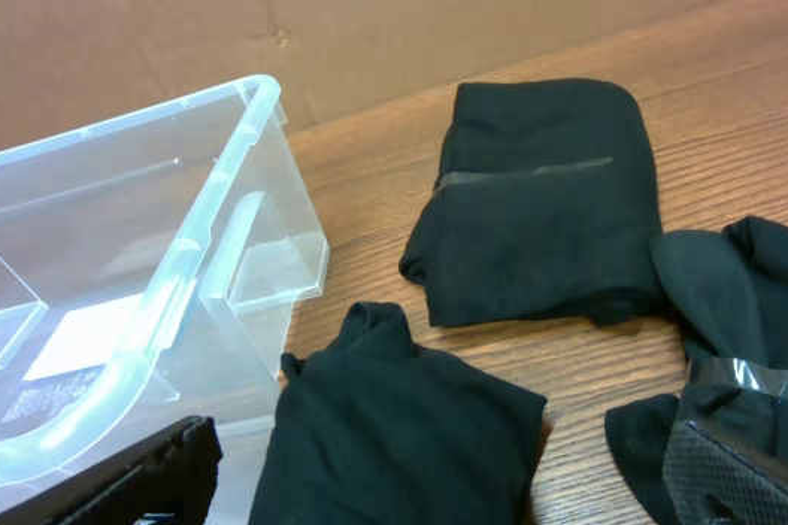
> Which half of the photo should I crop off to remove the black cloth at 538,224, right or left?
Right.
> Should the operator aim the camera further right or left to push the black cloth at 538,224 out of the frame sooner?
Left.
